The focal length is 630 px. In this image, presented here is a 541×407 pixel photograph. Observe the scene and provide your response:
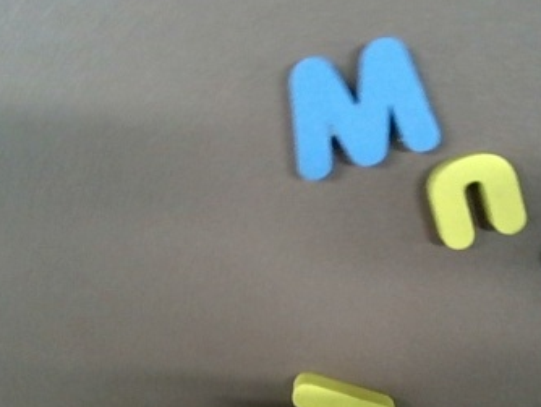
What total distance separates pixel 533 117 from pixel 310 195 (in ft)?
0.214

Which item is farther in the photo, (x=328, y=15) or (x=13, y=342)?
(x=13, y=342)

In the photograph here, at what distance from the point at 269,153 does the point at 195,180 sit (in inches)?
0.89

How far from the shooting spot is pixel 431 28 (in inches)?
6.66

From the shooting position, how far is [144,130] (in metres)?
0.179

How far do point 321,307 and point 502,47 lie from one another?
0.088 metres

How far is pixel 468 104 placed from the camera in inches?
6.75

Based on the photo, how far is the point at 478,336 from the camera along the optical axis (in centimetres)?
18.2

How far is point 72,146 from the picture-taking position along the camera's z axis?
18.1cm

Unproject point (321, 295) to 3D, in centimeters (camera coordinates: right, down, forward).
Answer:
(1.5, 2.7, 18.3)

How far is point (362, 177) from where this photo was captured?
177 millimetres

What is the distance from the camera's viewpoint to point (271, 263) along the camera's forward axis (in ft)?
0.599

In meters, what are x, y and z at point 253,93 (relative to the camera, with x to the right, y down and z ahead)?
(-0.004, -0.030, 0.175)

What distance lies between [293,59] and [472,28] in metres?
0.048

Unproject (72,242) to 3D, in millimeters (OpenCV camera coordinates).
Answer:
(-57, 12, 185)

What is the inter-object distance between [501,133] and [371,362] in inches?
3.00

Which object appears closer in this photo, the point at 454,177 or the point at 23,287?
the point at 454,177

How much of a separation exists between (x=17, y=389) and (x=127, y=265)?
0.055 meters

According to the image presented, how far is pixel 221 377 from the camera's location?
0.189 m

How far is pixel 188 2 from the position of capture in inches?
6.79
